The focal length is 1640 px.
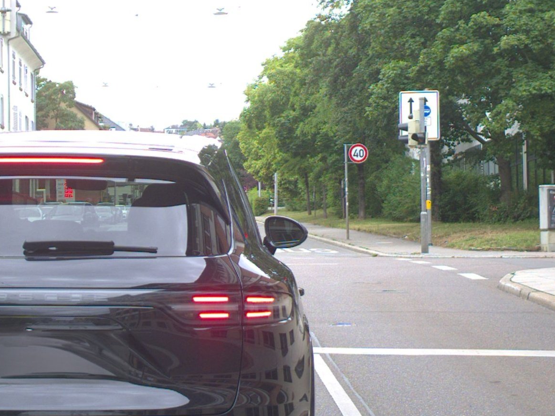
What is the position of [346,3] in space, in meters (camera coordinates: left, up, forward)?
(-2.25, 6.62, 53.34)

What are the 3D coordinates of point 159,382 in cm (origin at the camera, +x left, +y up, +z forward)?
(39, -58, 543)

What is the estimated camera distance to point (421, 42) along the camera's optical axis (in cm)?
4397

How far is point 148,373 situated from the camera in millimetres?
5290

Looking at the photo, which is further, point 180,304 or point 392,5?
point 392,5

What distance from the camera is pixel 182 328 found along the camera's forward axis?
17.8 ft

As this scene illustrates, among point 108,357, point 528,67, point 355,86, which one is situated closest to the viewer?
point 108,357

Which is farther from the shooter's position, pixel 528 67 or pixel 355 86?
pixel 355 86

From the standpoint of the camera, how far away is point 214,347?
17.3 ft

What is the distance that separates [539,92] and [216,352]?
1403 inches

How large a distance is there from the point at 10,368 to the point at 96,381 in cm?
28

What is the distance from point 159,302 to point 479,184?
185 ft

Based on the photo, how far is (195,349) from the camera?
534 cm

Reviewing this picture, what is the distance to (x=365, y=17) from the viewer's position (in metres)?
53.2

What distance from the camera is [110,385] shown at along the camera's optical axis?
17.3 ft

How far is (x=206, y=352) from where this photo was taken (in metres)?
5.41

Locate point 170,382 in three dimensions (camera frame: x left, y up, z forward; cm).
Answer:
(35, -57, 538)

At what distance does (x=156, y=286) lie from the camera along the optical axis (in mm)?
5324

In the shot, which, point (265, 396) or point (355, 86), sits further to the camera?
point (355, 86)

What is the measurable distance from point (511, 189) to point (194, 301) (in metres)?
49.4

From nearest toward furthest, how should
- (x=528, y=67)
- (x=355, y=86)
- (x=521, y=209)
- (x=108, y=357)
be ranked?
(x=108, y=357) < (x=528, y=67) < (x=521, y=209) < (x=355, y=86)

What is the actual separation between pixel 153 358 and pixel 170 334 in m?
0.18

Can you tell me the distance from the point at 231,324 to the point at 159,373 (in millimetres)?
303
